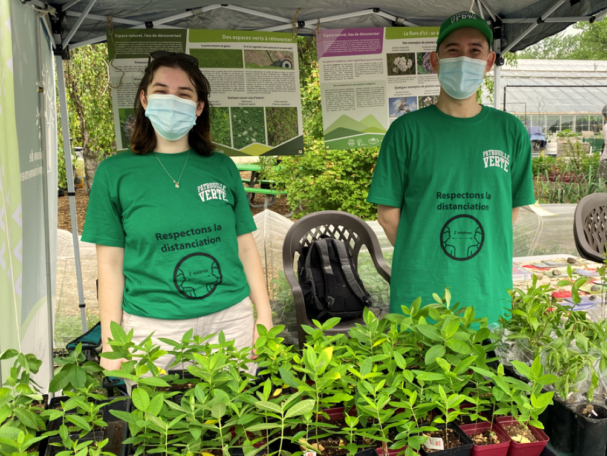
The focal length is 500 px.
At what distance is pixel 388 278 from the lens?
3.29 metres

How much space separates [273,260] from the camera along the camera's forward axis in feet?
12.7

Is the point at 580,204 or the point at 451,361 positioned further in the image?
the point at 580,204

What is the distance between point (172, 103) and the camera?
1756 mm

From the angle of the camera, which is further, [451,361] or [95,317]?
[95,317]

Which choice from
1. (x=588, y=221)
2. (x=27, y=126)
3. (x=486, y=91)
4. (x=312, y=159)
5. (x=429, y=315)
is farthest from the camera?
(x=486, y=91)

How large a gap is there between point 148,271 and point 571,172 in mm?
7997

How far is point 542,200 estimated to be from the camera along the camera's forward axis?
752cm

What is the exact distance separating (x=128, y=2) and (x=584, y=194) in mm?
6876

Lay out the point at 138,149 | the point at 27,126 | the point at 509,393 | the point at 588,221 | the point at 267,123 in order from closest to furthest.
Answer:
the point at 509,393 < the point at 138,149 < the point at 27,126 < the point at 267,123 < the point at 588,221

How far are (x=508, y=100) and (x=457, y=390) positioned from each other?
1467cm

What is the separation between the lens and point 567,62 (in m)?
22.6

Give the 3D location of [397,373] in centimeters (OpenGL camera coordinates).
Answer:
(19, -30, -102)

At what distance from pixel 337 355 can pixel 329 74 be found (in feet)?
8.35

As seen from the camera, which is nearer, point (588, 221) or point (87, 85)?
point (588, 221)

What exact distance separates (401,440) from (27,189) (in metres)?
1.88

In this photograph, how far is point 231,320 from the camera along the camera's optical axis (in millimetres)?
1764

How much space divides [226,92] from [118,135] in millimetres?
690

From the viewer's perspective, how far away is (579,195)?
729cm

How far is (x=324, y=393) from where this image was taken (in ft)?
3.32

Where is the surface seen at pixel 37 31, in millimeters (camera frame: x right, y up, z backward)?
(-1210, 894, -2346)

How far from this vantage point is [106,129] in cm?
770

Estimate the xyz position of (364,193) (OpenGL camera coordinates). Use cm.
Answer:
(92, 52, -749)
